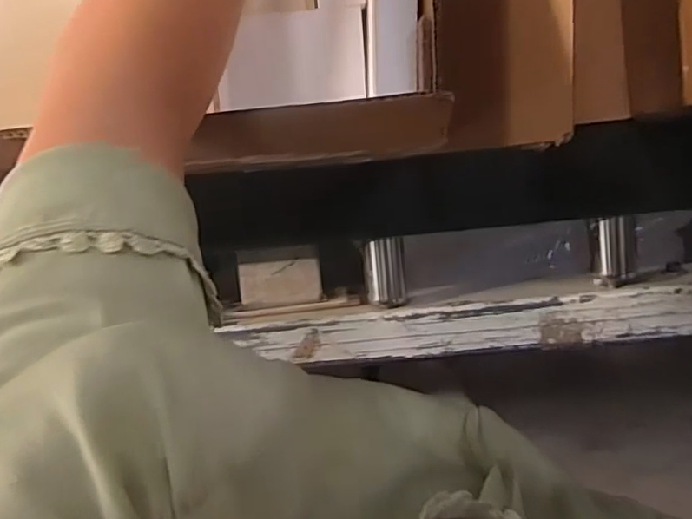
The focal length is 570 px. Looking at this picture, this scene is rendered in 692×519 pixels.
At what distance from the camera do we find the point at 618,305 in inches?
21.11

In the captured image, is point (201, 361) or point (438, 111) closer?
point (201, 361)

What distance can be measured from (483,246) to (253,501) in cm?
66.7

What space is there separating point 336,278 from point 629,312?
25.9cm

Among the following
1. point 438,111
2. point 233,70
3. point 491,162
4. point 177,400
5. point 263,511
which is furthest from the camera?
point 491,162

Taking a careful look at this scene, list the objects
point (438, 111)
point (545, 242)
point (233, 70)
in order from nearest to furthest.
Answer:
point (438, 111)
point (233, 70)
point (545, 242)

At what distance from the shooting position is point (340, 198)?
0.559m

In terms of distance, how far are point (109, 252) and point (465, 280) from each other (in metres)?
0.677

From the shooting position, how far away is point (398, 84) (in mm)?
365

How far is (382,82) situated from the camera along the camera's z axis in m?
0.368

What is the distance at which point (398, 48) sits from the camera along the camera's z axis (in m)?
0.361

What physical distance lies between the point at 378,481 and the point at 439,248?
574mm

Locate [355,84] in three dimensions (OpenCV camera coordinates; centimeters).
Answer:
(0.6, -12.7, 41.5)

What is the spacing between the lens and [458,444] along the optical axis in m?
0.339

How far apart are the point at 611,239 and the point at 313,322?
0.273 m

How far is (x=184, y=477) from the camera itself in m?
0.158

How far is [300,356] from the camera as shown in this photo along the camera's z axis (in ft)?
1.747

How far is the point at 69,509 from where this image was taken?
0.137 metres

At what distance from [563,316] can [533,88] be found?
0.224 meters

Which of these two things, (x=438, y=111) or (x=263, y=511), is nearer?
(x=263, y=511)

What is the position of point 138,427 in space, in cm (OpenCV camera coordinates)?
(-5.7, 4.6, 15.4)

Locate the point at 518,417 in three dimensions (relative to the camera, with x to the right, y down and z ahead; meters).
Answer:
(0.396, 0.366, 1.407)

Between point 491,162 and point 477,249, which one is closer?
point 491,162
